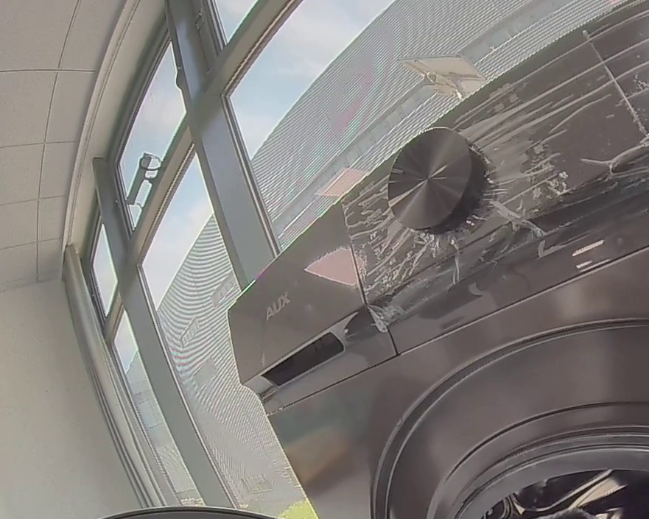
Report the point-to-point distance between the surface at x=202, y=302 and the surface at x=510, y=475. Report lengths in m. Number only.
1.99
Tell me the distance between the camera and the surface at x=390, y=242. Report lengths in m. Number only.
0.25
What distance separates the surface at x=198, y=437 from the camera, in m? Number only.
2.36
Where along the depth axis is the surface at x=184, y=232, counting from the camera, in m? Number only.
2.14
